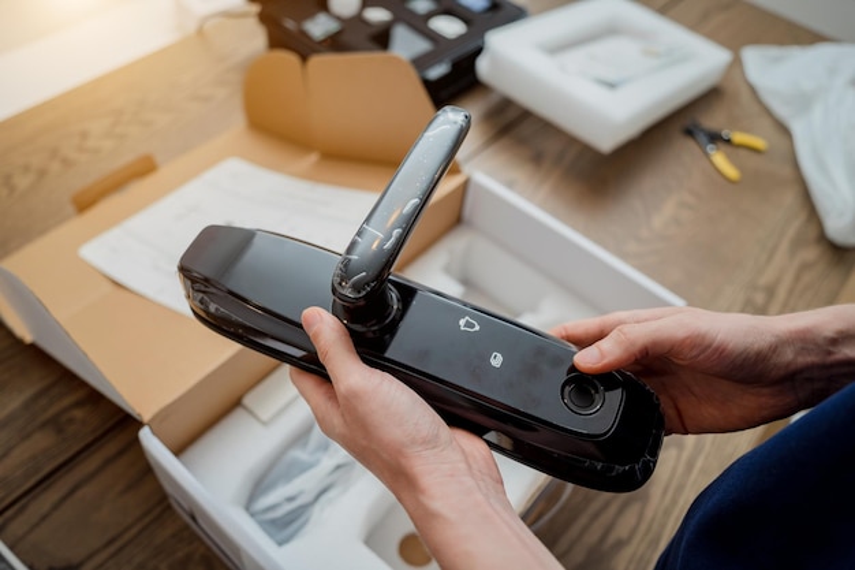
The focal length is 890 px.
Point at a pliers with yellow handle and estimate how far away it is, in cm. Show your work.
Pixel: (724, 137)
Opposite edges: (683, 130), (762, 151)
Size in pixels = √((762 - 683)² + (151 - 130)²) = 82 px
Physical size ≈ 9.1 cm
Distance = focal length × physical size / size in pixels = 890 × 9.1 / 82 = 98.8 cm
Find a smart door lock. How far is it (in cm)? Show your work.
Pixel: (429, 332)
Opposite edges: (212, 226), (654, 451)
Size in pixels = √((654 - 212)² + (451 - 226)²) = 496 px
Physical size ≈ 32.9 cm
Distance = focal length × physical size / size in pixels = 890 × 32.9 / 496 = 59.0 cm
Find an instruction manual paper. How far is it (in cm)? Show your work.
Pixel: (221, 204)
Opposite edges: (85, 259), (374, 193)
Size in pixels = √((374 - 85)² + (259 - 193)²) = 296 px
Physical size ≈ 27.4 cm
Distance = focal length × physical size / size in pixels = 890 × 27.4 / 296 = 82.4 cm
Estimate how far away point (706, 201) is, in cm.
94.1
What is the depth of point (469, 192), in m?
0.85
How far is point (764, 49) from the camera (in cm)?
111.4
